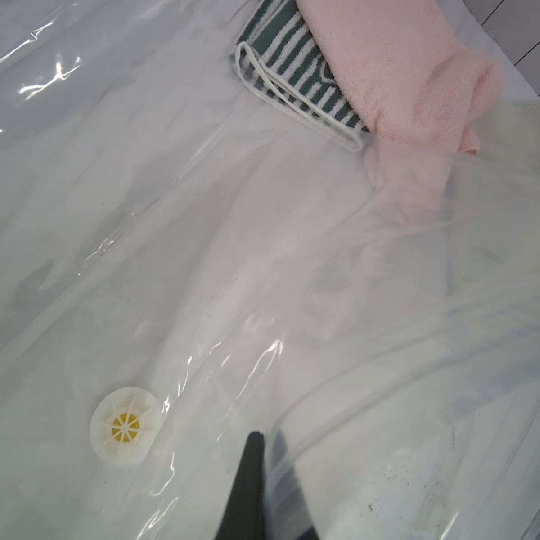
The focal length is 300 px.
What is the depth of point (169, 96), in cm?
30.8
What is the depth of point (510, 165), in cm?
36.7
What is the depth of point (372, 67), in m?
0.333
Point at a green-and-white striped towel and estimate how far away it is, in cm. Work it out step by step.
Location: (281, 66)
Opposite edges: (264, 100), (327, 65)
Size in pixels = sqrt((327 - 264)^2 + (100 - 65)^2) = 72 px
Actual size: about 8.0 cm
Distance = focal length * actual size / size in pixels = 300 * 8.0 / 72 = 33.3 cm
